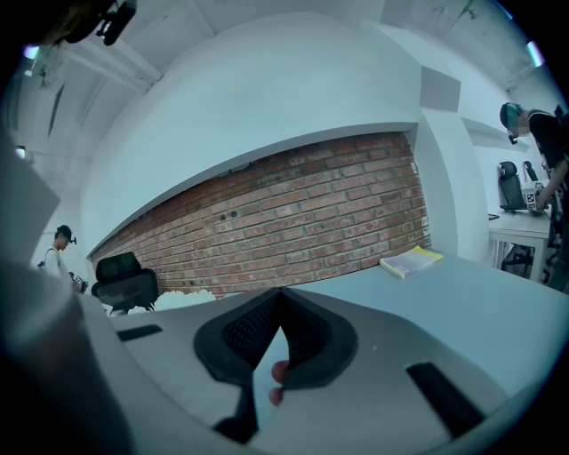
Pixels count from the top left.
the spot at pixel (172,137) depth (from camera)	58.7 cm
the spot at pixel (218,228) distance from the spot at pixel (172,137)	64.0 cm
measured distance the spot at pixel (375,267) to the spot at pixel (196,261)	102.7 cm
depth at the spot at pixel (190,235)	74.8 cm
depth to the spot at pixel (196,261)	75.0 cm
